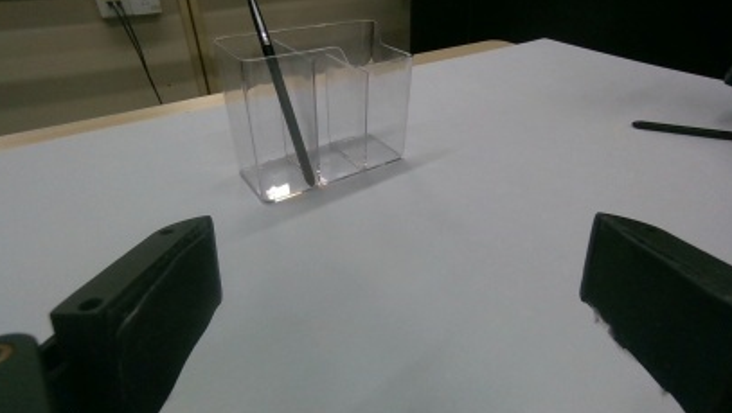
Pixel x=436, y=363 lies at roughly one hundred eighty millimetres from the camera.
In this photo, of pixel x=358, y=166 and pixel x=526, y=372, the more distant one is pixel x=358, y=166.
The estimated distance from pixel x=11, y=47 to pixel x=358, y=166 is one thousand two hundred eighty-four millimetres.
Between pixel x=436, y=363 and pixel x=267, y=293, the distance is ninety-five millimetres.
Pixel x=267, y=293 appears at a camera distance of two hundred eleven millimetres.
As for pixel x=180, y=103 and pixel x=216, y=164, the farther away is pixel x=180, y=103.
